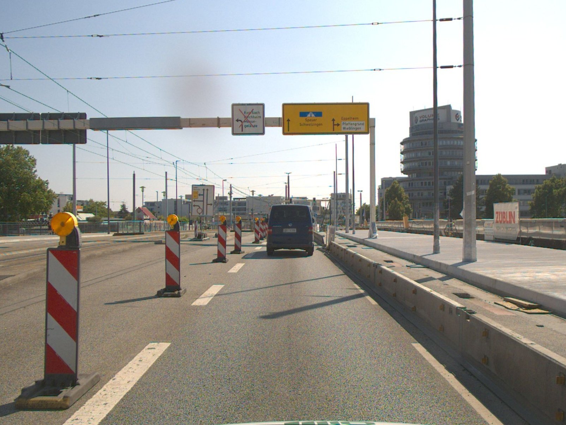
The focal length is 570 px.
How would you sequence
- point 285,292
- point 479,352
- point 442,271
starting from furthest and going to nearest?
point 442,271 > point 285,292 > point 479,352

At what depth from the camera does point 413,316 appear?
855cm

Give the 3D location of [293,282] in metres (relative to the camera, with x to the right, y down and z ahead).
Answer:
(0.24, 1.54, 13.12)

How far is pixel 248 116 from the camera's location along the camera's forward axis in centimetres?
3812

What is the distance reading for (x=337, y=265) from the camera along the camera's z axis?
58.9 feet

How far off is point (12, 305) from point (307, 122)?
29.9m

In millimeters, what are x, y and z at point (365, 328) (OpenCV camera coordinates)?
(1111, 1500, 7707)

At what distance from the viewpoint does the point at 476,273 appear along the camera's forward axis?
1394 centimetres

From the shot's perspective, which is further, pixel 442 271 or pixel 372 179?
pixel 372 179

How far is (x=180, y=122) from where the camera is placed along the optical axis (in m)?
38.5

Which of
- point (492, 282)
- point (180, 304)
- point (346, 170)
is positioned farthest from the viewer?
point (346, 170)

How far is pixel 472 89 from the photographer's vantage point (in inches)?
665

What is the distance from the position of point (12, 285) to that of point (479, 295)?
981cm

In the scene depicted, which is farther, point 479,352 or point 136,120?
point 136,120

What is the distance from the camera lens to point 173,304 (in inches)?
394

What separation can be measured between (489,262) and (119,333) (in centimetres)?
1172

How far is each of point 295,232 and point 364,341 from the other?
14.5 meters

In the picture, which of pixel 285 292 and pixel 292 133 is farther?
pixel 292 133

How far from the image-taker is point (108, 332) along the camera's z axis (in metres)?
7.45

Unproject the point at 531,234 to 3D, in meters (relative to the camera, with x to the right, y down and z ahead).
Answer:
(11.18, 0.94, 25.42)

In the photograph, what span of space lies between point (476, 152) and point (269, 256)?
28.7ft

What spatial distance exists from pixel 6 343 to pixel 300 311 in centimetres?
416

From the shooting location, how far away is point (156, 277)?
1429 cm
